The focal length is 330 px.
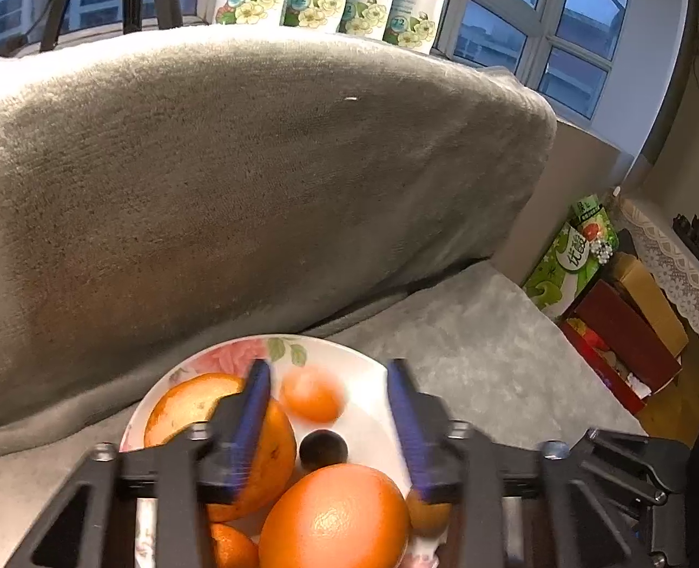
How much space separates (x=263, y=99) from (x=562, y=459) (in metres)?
0.16

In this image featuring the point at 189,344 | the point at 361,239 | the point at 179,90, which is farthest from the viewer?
the point at 361,239

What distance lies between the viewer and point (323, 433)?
16.7 centimetres

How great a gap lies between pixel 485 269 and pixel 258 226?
0.892 ft

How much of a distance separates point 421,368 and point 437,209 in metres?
0.12

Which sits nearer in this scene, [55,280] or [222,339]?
[55,280]

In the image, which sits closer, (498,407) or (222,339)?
(222,339)

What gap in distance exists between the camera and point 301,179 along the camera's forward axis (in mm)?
147

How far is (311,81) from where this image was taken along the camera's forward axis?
0.384ft

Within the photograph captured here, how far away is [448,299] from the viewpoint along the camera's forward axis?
0.30 metres

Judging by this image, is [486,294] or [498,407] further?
[486,294]

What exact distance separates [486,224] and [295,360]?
22.0 cm

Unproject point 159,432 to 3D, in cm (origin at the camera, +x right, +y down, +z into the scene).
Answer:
(-7.9, 6.3, 11.4)

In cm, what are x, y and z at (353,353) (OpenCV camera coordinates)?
(0.2, 4.3, 20.1)

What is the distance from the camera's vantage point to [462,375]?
0.24 meters

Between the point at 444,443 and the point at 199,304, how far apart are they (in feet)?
0.45

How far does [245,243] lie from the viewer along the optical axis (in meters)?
0.15

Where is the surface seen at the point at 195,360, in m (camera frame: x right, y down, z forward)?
(-0.088, 0.044, 0.172)

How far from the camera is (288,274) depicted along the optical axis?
0.19 metres

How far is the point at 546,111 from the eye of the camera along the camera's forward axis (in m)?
0.25

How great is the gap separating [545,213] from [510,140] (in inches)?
11.56

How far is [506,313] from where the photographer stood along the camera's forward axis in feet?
0.99

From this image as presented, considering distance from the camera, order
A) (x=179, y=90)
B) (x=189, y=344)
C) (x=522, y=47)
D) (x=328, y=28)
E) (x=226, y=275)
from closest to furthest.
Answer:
(x=179, y=90), (x=226, y=275), (x=189, y=344), (x=328, y=28), (x=522, y=47)
